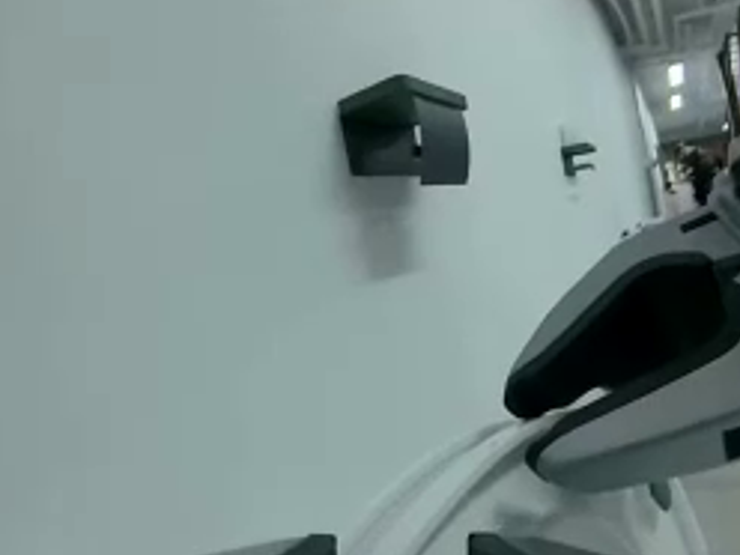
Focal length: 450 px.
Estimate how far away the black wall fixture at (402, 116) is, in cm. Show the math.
Real size ≈ 11.9 cm
Edge pixels: (402, 76), (402, 174)
Size in the image = 174 − 76 = 98 px
Depth = focal length × real size / size in the image = 450 × 11.9 / 98 = 54.6 cm
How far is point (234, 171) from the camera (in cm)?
42.7
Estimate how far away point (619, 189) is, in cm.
236.2
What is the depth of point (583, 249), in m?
1.566
